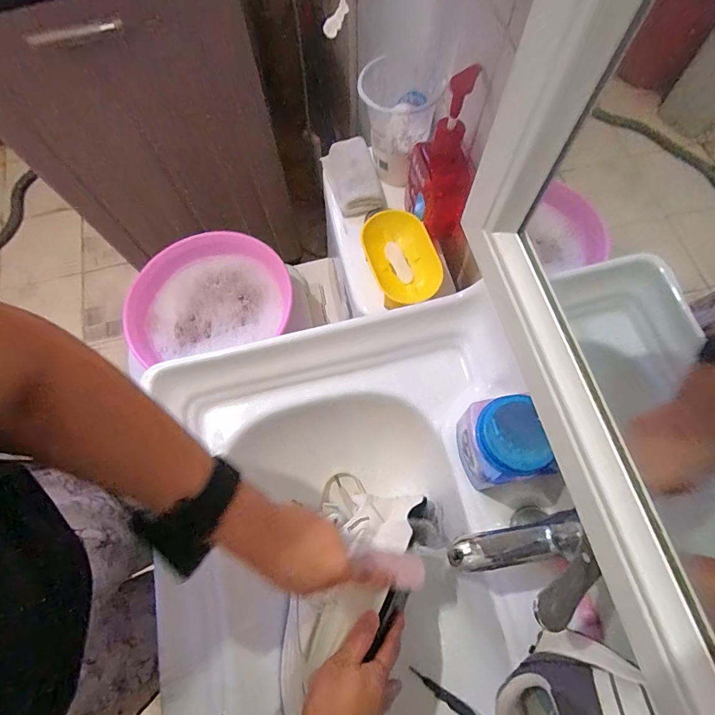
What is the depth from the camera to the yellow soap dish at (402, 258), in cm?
59.5
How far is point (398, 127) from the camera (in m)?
0.582
